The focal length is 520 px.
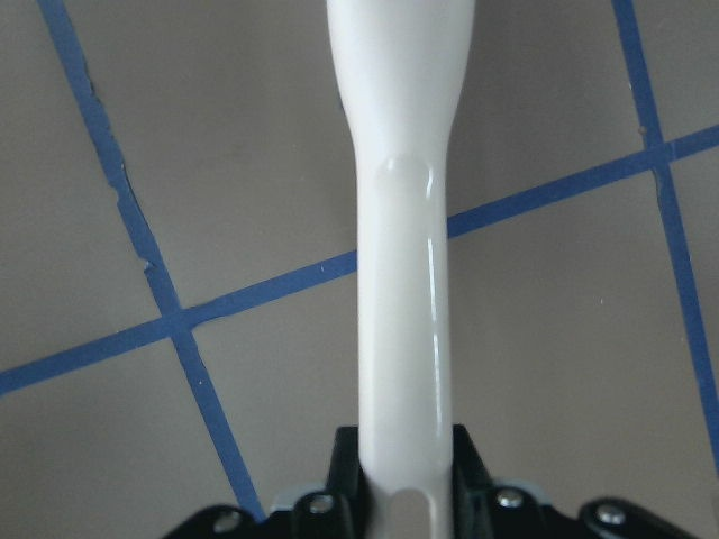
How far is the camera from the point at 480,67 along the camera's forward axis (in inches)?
9.32

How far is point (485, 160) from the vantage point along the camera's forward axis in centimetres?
24.3

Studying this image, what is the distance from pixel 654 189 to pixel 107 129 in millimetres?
254

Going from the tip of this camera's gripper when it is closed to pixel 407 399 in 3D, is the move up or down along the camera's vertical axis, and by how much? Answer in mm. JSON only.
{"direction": "up", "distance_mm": 26}

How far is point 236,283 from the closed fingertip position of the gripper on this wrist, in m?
0.117

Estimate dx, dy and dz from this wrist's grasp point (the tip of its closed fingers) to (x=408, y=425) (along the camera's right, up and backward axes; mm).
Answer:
(0, 20, 28)

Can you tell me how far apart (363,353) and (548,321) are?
0.488 feet

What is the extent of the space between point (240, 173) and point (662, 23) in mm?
209

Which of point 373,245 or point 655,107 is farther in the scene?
point 655,107

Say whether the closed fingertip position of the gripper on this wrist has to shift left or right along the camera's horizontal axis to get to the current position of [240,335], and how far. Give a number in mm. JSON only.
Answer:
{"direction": "left", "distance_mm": 69}

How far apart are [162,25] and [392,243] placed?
0.516ft

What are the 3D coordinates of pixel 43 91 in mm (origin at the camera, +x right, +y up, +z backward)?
(-134, 73, -215)

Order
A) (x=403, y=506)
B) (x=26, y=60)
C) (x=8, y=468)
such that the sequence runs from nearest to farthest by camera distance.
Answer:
(x=403, y=506)
(x=26, y=60)
(x=8, y=468)

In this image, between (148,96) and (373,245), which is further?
(148,96)

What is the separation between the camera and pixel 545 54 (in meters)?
0.239

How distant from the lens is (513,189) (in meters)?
0.246

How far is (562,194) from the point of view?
0.249m

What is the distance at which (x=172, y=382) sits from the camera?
9.42 inches

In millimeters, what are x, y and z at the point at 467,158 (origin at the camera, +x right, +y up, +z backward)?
(47, 50, -242)

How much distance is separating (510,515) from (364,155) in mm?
95

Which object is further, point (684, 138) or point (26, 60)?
point (684, 138)

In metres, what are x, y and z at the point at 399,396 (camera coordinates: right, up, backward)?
(0.008, -0.033, -0.132)

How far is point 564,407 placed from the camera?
0.865ft

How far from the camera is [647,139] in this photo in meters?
0.250

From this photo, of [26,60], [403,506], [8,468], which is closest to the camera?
[403,506]

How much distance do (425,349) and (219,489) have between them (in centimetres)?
16.7

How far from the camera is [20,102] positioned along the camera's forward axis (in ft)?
0.703
